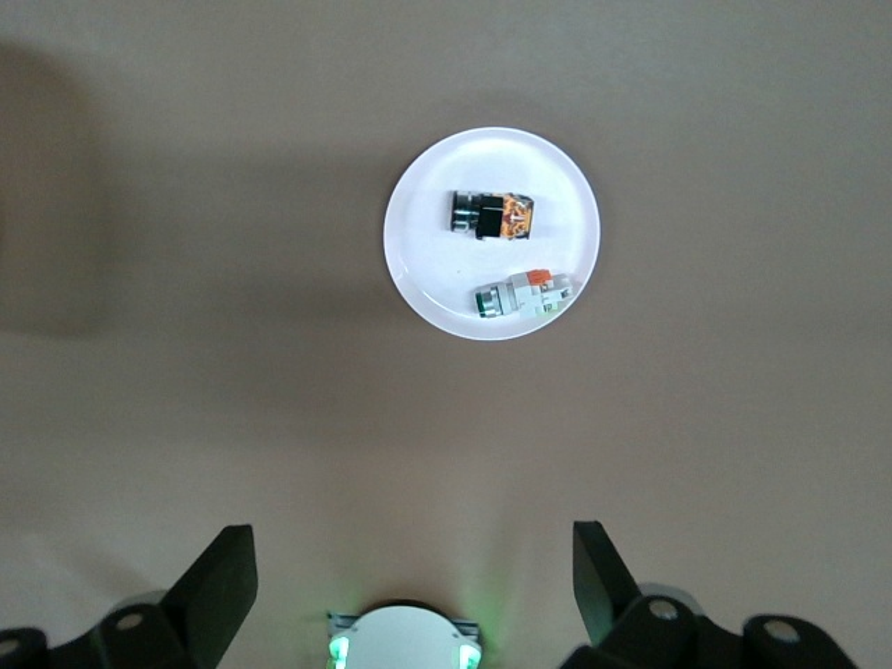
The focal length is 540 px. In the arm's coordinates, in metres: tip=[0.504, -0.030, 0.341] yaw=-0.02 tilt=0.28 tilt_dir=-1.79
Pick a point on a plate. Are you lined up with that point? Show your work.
Plate: pixel (421, 259)
Where the gripper would land: (455, 254)
Offset right in the image ≈ -0.030 m
Offset up in the image ≈ -0.005 m
Image right, in the arm's axes = (cos(yaw), sin(yaw)) = (cos(-0.02), sin(-0.02)) = (1.000, -0.020)
Image up, in the arm's axes = (-sin(yaw), cos(yaw)) = (0.020, 1.000)
Move = offset right × image right + offset up × image up = -0.030 × (1.000, -0.020) + (-0.005) × (0.020, 1.000) = (-0.030, -0.004) m
Goal = tip + move = (0.504, -0.030) + (-0.030, -0.004) = (0.474, -0.034) m
Length of the move = √((-0.030)² + (-0.004)²) = 0.030 m
Lined up (within 0.02 m)? 0.030 ≥ 0.02, so no
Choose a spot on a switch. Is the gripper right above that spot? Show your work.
Switch: pixel (491, 215)
Where the gripper would land: (455, 254)
Offset right in the image ≈ 0.030 m
Offset up in the image ≈ 0.040 m
Image right, in the arm's axes = (cos(yaw), sin(yaw)) = (cos(-0.02), sin(-0.02)) = (1.000, -0.020)
Image up, in the arm's axes = (-sin(yaw), cos(yaw)) = (0.020, 1.000)
Move = offset right × image right + offset up × image up = 0.030 × (1.000, -0.020) + 0.040 × (0.020, 1.000) = (0.031, 0.039) m
Goal = tip + move = (0.504, -0.030) + (0.031, 0.039) = (0.535, 0.009) m
Length of the move = √(0.031² + 0.039²) = 0.050 m
Lined up (within 0.02 m)? 0.050 ≥ 0.02, so no
